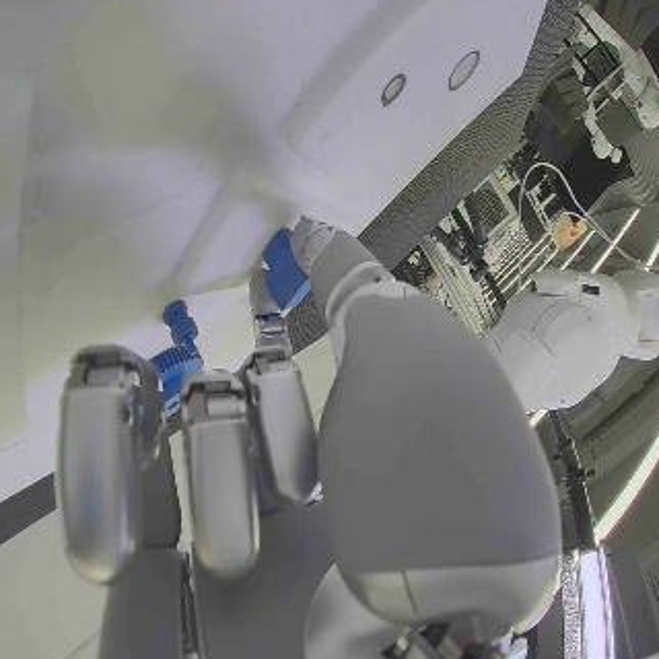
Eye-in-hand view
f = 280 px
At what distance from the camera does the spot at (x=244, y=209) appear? 0.110 m
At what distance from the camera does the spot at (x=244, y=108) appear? 0.072 m
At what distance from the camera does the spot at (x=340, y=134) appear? 0.109 m
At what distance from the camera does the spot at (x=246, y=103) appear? 0.071 m
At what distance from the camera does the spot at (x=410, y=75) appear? 0.099 m
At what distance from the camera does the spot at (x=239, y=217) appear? 0.112 m
